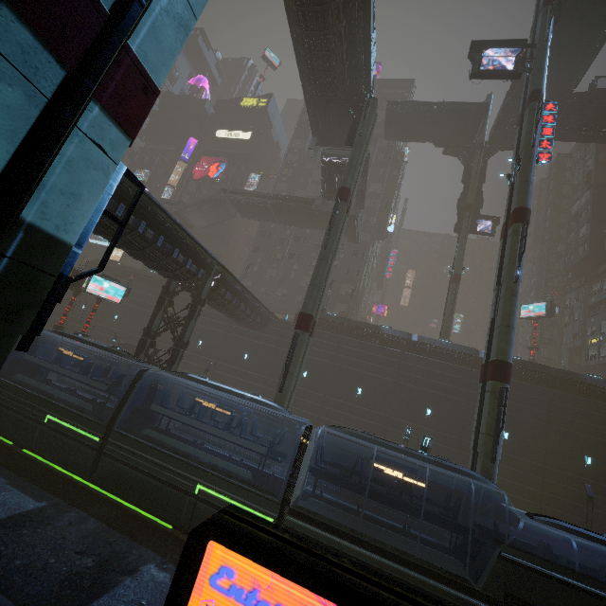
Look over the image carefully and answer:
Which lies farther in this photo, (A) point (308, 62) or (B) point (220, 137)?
(B) point (220, 137)

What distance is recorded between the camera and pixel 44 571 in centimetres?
895

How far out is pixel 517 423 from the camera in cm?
2495

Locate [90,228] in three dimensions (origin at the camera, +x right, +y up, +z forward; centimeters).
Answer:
(-352, 123, 502)

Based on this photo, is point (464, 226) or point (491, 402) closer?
point (491, 402)

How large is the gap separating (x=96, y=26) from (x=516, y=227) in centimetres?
1961

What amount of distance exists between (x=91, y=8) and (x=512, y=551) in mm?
15586

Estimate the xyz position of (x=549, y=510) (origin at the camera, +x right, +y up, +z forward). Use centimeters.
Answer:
(1856, -1564, 2280)

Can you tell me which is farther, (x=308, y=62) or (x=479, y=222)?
(x=479, y=222)

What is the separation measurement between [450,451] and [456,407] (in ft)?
11.8

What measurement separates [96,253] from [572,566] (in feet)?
221

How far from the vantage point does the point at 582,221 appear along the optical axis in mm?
44781

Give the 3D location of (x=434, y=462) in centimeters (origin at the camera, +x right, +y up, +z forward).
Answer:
(485, -590, 1121)

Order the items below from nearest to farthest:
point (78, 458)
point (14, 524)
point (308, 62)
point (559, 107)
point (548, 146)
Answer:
point (14, 524), point (78, 458), point (548, 146), point (308, 62), point (559, 107)

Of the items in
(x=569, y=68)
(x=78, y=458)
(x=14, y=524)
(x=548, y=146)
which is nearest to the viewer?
(x=14, y=524)

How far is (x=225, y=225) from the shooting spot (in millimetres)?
54500

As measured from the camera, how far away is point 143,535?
11.9m

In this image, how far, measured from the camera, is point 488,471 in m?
13.7

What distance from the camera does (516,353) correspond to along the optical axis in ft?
198

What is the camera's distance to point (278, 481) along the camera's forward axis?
13.5 m

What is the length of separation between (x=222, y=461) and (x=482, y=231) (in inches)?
1436

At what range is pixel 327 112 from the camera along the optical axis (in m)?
26.9

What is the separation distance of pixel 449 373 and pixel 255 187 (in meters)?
49.7
